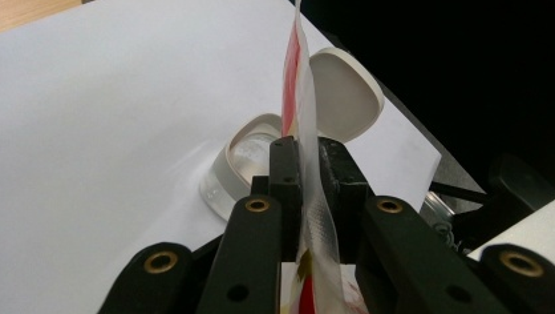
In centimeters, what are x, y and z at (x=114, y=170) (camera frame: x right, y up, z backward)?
(-15.9, -1.4, -28.0)

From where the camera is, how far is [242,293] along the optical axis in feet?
0.174

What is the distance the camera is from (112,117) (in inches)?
11.70

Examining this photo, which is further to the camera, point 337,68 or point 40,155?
point 40,155

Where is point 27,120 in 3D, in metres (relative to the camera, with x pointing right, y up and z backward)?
(-0.232, 0.034, -0.264)

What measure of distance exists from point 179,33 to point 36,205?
25.2 centimetres

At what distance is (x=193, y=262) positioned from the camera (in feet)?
0.201

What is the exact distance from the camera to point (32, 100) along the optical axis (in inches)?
10.69

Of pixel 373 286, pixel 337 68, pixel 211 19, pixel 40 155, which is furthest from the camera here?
pixel 211 19

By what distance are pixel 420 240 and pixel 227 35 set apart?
0.404 metres

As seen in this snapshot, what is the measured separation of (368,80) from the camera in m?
0.210

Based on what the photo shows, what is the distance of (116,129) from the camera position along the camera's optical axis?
0.294m

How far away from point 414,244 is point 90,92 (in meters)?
0.336

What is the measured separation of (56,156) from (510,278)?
0.325 meters

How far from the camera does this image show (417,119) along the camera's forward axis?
1.334 m

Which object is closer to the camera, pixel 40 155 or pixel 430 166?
pixel 40 155

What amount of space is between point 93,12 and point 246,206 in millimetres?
376

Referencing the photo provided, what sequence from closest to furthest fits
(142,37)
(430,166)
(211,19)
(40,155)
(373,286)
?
(373,286) < (40,155) < (142,37) < (211,19) < (430,166)

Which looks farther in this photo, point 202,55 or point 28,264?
point 202,55

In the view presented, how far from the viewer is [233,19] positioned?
0.421 metres

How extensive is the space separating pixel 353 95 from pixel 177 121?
202mm

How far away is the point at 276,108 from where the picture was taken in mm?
395

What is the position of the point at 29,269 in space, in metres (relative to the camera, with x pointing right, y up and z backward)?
(-0.196, -0.089, -0.226)
